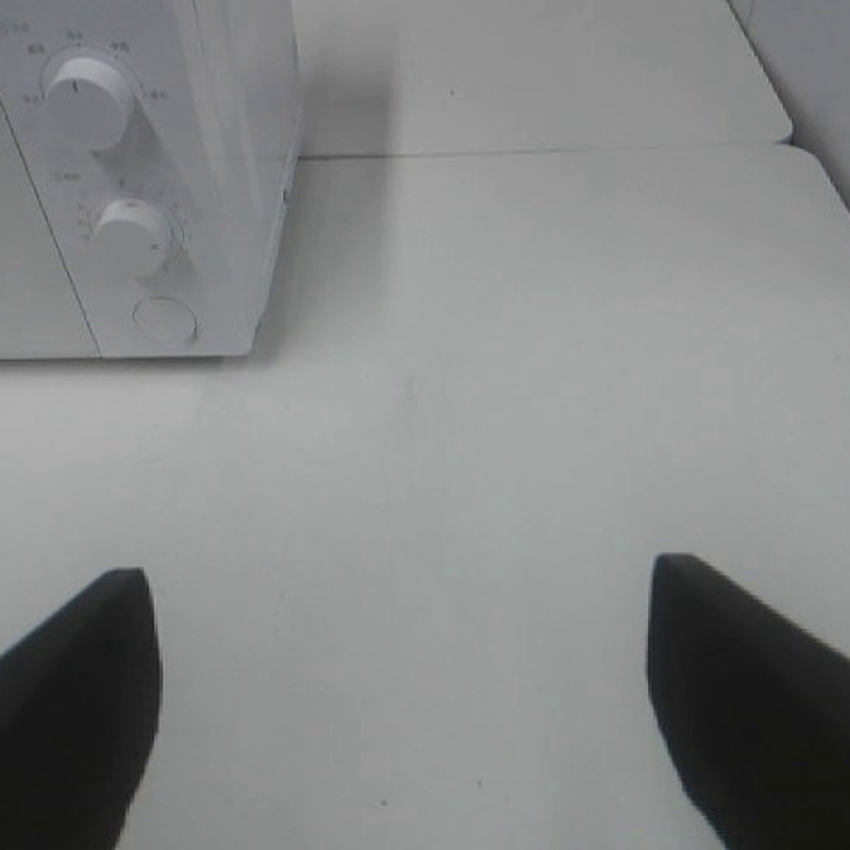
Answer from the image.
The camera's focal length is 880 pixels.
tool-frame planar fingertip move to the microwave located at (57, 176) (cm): left: 16; up: 1
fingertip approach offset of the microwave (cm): 36
